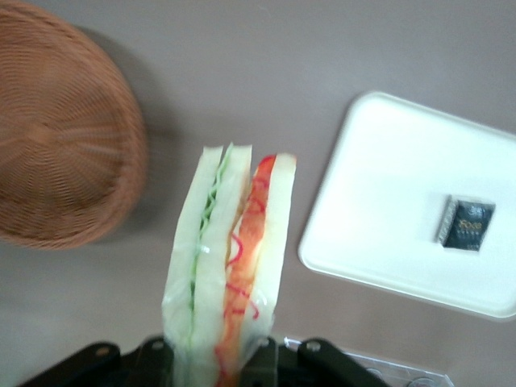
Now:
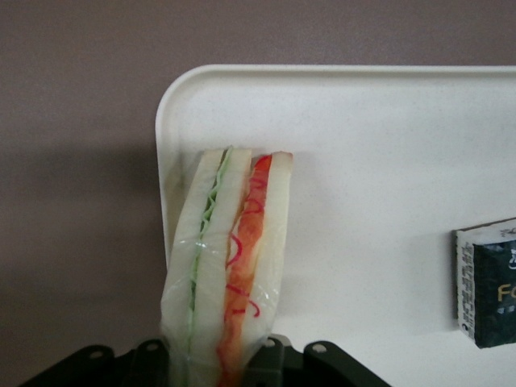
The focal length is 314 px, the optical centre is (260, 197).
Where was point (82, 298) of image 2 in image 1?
hidden
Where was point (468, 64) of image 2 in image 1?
[486, 124]
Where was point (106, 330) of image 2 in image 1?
hidden
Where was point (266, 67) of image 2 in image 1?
[403, 99]
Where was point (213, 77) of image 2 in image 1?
[379, 96]
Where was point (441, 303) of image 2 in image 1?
[435, 228]
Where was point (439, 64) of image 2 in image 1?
[474, 120]
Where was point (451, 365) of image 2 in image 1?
[428, 260]
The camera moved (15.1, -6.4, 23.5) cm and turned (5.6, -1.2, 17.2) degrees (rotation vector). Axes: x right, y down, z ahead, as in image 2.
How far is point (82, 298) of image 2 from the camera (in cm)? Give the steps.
In image 1: hidden, so can't triangulate
Estimated depth ≈ 20.4 cm
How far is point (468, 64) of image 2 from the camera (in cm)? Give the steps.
In image 1: (486, 124)
Lens distortion: small
With the camera's turn undone = (486, 124) rotated by (-5.6, 1.2, -17.2) degrees = (463, 91)
Disparity in y = 91 − 64 = 27 px
Pixels from centre = 91 − 197 = -106 px
Depth = (focal length × move down − pixels from centre × move ahead) ÷ disparity = (314 × (-6.4) − (-106) × 23.5) ÷ 27 = (-2009.6 − (-2491)) ÷ 27 = 481.4 ÷ 27 = 17.8 cm
